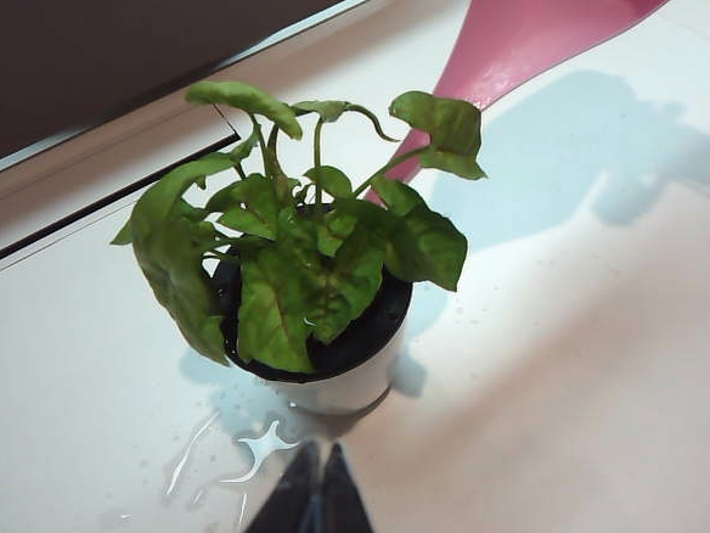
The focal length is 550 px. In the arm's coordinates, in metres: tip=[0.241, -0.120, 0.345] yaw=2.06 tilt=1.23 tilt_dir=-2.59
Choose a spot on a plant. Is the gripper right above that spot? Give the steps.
Plant: at (313, 262)
Spot straight below the gripper: below the picture
Gap right in the picture ≈ -0.042 m
Gap up in the picture ≈ 0.138 m
Picture right, in the arm's axes = (cos(yaw), sin(yaw)) = (cos(2.06), sin(2.06)) = (-0.470, 0.883)
Picture up, in the arm's axes = (-sin(yaw), cos(yaw)) = (-0.883, -0.470)
Move = gap right · picture right + gap up · picture up = -0.042 · (-0.470, 0.883) + 0.138 · (-0.883, -0.470) = (-0.102, -0.102) m
New position = tip + move = (0.241, -0.120) + (-0.102, -0.102) = (0.139, -0.222) m
Length of the move = √((-0.102)² + (-0.102)²) = 0.144 m
Lined up (within 0.02 m)? 0.144 ≥ 0.02, so no
